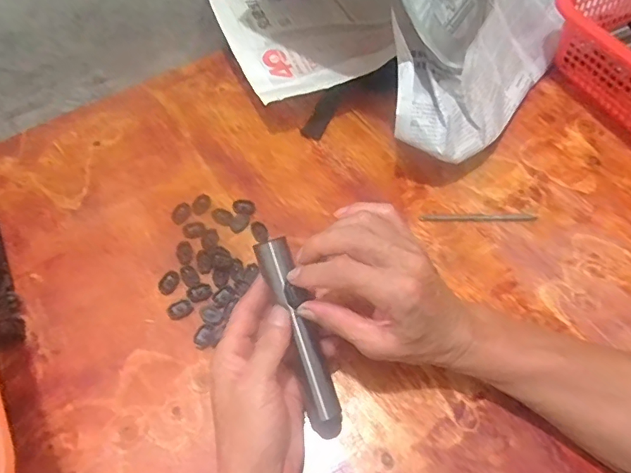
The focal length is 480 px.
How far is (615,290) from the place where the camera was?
0.44m

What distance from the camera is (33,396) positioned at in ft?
1.26

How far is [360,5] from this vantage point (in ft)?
1.90

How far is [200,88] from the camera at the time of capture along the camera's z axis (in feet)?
1.87

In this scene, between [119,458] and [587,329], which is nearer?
[119,458]

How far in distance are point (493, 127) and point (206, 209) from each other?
310 mm

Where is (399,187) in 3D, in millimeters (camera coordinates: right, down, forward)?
(88, -52, 499)

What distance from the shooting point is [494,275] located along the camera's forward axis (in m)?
0.45

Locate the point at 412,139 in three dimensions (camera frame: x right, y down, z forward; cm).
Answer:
(9.3, -9.3, 45.6)

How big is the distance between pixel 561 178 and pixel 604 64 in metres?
0.14

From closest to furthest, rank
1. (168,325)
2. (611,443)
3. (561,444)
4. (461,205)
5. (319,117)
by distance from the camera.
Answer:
(611,443), (561,444), (168,325), (461,205), (319,117)

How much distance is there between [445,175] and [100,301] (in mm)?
362

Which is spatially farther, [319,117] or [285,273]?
[319,117]

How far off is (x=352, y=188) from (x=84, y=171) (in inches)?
11.09

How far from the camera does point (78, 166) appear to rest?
507 mm

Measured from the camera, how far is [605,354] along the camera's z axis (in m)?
0.35

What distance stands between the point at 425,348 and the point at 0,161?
477 mm

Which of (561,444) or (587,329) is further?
(587,329)

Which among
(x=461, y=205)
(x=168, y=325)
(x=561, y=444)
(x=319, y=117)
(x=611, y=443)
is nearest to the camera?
(x=611, y=443)

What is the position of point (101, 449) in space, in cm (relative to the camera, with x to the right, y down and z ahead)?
(-16.1, 16.0, 36.5)

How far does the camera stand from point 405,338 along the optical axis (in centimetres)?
32.8

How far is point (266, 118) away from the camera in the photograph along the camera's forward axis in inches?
21.52

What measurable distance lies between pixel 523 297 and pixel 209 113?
387 millimetres
